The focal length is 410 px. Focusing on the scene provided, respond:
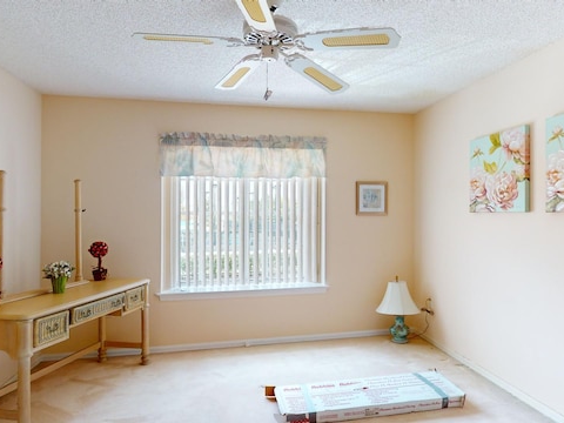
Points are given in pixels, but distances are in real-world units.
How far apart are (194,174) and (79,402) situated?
2.00m

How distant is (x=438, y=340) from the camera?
3809 mm

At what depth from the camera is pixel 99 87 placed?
11.5 feet

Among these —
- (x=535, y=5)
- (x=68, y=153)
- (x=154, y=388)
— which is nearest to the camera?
(x=535, y=5)

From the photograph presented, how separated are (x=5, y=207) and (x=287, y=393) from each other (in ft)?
7.47

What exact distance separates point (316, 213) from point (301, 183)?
34cm

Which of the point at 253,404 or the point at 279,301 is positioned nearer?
the point at 253,404

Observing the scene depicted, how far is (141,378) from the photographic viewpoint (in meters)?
3.24

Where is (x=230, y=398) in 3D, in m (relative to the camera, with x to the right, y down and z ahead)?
(-0.35, 1.30, 2.88)

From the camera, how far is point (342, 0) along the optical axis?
202 cm

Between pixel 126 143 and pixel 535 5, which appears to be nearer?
pixel 535 5

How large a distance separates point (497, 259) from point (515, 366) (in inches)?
29.7

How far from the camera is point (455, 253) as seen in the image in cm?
357

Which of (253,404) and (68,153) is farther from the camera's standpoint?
(68,153)

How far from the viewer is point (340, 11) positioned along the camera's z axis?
2125 mm

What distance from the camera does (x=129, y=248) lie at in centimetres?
385

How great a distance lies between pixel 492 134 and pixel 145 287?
305 centimetres

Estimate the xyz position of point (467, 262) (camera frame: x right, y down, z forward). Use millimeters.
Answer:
(1560, 430, 3390)

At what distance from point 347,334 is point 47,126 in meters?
3.40

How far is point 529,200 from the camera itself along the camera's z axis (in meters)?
2.67

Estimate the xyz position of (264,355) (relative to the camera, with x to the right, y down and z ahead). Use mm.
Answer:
(-148, 1292, 3715)

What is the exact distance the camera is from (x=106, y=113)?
382 centimetres

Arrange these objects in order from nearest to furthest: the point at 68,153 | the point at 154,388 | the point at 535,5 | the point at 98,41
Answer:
the point at 535,5 < the point at 98,41 < the point at 154,388 < the point at 68,153
